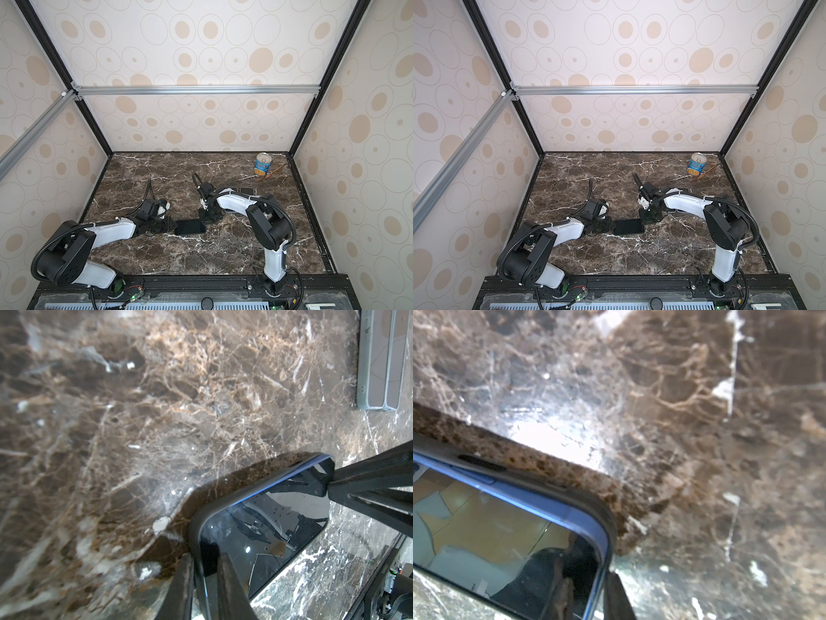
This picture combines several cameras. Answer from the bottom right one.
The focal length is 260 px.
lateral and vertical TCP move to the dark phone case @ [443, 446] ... left: 0.053 m, up: 0.042 m
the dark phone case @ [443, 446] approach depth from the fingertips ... 0.025 m
